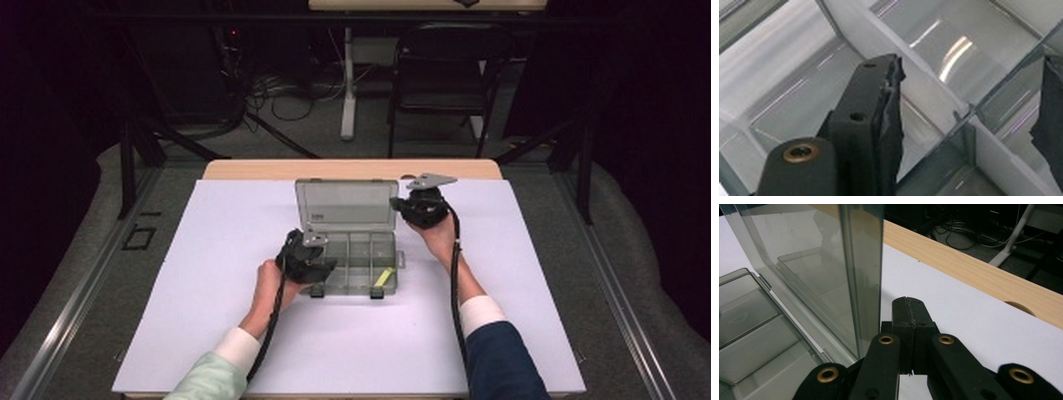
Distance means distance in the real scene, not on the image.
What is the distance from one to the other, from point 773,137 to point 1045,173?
0.295 ft

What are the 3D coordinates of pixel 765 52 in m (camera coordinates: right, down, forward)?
(-0.045, -0.017, 0.154)

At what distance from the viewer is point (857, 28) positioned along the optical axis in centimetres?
12.1

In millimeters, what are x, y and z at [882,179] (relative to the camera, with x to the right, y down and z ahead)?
(-1, 15, 75)

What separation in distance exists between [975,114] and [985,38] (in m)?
0.06

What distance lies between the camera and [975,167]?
0.12m

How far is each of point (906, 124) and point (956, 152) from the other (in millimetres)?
34

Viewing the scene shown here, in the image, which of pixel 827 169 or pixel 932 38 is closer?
pixel 827 169

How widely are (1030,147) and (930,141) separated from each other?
32 millimetres

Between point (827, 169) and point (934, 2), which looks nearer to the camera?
point (827, 169)

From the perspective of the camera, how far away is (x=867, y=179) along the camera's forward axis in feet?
0.24

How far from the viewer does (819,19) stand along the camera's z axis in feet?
0.51

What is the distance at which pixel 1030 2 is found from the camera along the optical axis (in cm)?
12.5

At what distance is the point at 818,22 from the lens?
0.509 feet

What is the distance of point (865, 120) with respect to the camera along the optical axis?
7.2 centimetres

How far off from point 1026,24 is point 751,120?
103 millimetres

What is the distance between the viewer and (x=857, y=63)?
0.15 m

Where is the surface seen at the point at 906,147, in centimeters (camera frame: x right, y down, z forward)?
(0.6, 1.6, 13.2)

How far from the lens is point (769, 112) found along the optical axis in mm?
146

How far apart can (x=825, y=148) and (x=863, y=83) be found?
0.02 meters

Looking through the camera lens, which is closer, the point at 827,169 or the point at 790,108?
the point at 827,169
